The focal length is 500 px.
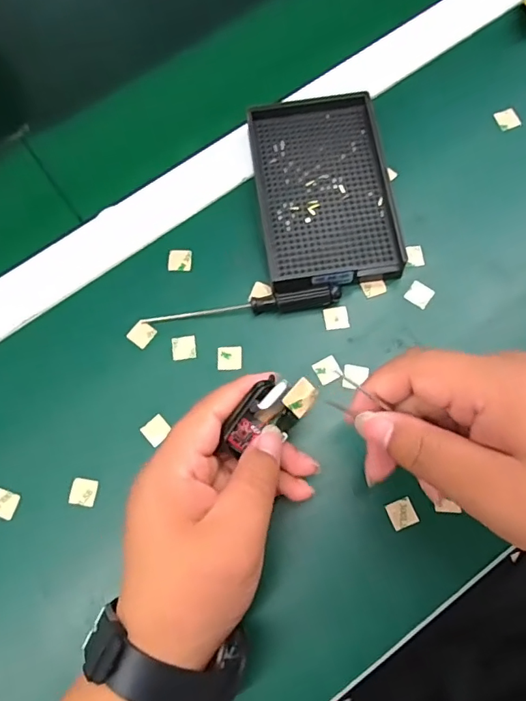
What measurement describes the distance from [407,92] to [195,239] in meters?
0.20

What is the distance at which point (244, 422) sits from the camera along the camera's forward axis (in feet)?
0.86

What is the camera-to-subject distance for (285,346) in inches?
12.99

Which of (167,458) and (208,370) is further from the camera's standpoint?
(208,370)

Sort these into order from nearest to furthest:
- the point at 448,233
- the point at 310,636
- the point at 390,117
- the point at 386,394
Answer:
1. the point at 386,394
2. the point at 310,636
3. the point at 448,233
4. the point at 390,117

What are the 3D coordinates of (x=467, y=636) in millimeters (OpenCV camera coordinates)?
(148, 207, 357)

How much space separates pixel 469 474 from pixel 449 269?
17.7 centimetres

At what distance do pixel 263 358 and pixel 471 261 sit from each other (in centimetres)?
15.7

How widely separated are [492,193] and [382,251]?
98 mm

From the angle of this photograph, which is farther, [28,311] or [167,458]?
[28,311]

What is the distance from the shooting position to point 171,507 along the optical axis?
23.0 centimetres

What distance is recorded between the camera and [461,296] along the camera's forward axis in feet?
1.09

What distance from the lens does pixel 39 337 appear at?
343mm

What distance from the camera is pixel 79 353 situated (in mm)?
339

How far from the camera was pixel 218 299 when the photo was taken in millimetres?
348

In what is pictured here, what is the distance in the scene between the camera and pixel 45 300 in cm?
35.1

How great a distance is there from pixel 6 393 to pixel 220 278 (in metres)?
0.16

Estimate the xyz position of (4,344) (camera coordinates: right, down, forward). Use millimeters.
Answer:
(-176, -4, 345)

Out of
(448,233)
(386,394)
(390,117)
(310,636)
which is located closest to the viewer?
(386,394)

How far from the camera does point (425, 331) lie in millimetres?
328

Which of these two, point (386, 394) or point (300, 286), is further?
point (300, 286)

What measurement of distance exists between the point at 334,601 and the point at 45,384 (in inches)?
9.15

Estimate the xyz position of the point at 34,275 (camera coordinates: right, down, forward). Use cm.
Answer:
(-15.9, -5.2, 35.3)
